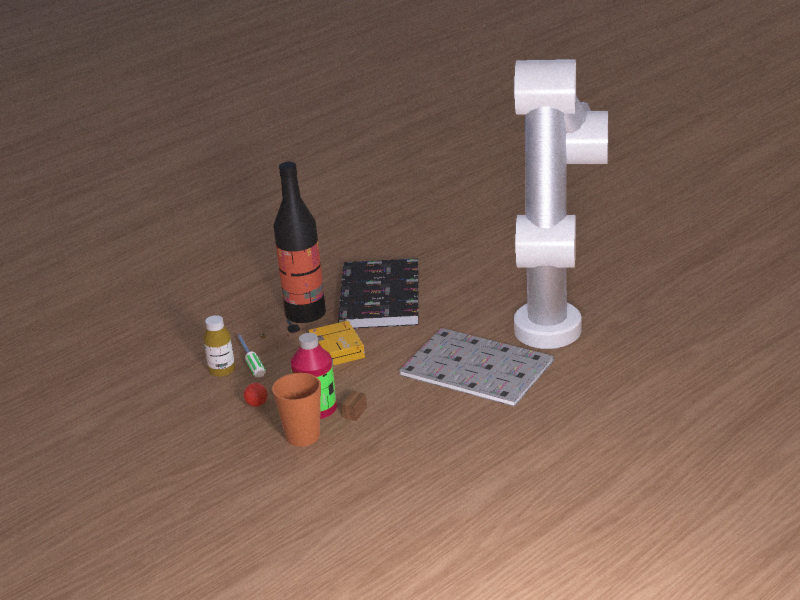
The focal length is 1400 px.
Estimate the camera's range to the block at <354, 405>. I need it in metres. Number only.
2.27
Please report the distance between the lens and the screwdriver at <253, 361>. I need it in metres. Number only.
2.42
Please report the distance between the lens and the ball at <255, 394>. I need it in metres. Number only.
2.31
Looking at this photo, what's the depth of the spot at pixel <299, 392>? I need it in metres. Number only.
2.25
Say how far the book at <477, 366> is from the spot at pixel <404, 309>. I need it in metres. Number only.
0.22
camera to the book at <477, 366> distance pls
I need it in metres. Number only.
2.38
